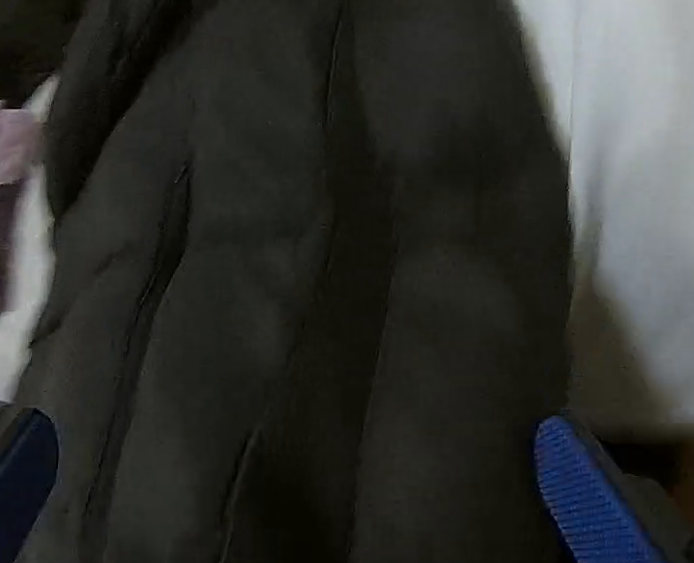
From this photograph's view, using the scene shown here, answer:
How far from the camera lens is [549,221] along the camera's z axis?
157 mm

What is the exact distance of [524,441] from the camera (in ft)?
0.430

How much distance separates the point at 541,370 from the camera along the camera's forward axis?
5.50 inches

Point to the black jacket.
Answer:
(315, 248)

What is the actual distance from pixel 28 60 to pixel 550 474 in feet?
3.218

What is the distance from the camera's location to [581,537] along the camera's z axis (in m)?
0.100

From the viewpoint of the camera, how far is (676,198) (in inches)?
5.13

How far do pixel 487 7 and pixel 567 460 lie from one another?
0.440 feet

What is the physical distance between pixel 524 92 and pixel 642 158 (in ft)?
0.145

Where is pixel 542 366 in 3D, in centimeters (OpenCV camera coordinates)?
(4.8, 2.1, 14.0)

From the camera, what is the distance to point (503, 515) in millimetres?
124

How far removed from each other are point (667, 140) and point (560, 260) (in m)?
0.044

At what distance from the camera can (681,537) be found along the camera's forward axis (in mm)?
74

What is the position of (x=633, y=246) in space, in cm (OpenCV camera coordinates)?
(7.7, -0.8, 14.6)

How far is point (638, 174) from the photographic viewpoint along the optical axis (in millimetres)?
138
